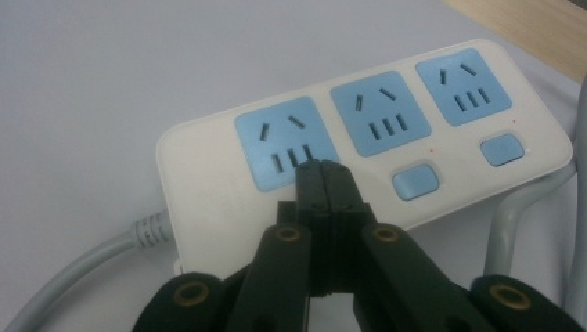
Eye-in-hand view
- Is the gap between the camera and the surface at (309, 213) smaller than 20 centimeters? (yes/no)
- Yes.
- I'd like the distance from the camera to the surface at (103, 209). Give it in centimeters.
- Estimated at 13.8 centimeters.
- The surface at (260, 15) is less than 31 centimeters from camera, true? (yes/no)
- Yes.
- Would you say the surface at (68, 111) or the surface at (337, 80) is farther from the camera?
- The surface at (68, 111) is more distant.
